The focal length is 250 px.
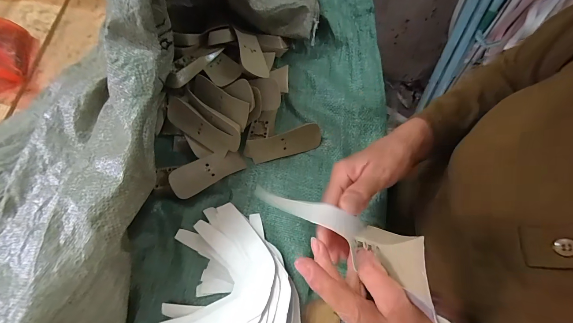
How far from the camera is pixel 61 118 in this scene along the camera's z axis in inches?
11.77

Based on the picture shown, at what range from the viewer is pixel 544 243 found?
0.554ft

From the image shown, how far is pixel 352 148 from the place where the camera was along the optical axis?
0.395 metres

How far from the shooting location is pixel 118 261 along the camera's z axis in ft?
0.872

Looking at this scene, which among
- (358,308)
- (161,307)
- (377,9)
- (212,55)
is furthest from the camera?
(377,9)

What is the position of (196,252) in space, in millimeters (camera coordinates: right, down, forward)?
(-127, 127, 355)

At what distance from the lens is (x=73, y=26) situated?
1.622ft

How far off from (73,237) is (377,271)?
0.895ft

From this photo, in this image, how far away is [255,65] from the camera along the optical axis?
1.220 ft

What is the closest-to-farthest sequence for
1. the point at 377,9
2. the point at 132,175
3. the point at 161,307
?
the point at 132,175 < the point at 161,307 < the point at 377,9

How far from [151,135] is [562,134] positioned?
38.7 centimetres

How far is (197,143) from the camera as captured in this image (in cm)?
39.0

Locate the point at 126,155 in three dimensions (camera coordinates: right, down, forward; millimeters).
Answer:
(-155, -6, 245)

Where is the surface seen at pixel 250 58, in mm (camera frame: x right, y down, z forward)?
(-54, -152, 374)

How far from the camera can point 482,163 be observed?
231mm

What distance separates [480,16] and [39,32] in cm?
105.3

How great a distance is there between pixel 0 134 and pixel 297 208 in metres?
0.523

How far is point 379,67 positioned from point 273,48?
182 mm

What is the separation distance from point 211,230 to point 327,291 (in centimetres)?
22.4

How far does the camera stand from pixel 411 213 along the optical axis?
1.221 feet

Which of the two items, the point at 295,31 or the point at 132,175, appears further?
the point at 295,31

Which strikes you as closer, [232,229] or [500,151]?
[500,151]

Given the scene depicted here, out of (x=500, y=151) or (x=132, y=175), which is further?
(x=132, y=175)
